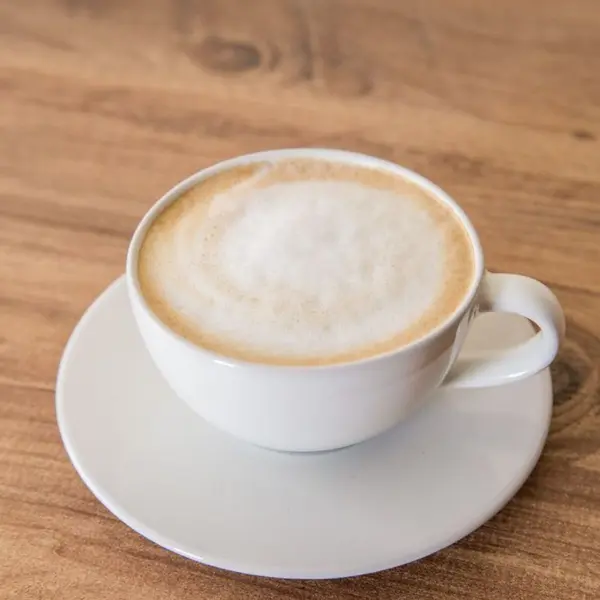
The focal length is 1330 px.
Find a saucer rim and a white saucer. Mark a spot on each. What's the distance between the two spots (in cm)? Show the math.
Saucer rim: at (247, 566), depth ≈ 36.5 cm
White saucer: at (276, 486), depth ≈ 38.8 cm
Gap across the image ≈ 2.0 cm
Depth gap = 38.8 - 36.5 = 2.3 cm
Straight-line distance = sqrt(gap across the image^2 + depth gap^2) = sqrt(2.0^2 + 2.3^2) = 3.0 cm
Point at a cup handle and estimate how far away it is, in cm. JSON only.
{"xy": [523, 352], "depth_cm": 39.3}
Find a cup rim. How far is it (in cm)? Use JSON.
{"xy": [278, 156], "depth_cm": 42.7}
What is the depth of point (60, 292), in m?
0.47
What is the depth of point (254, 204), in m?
0.41
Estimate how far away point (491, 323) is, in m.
0.44
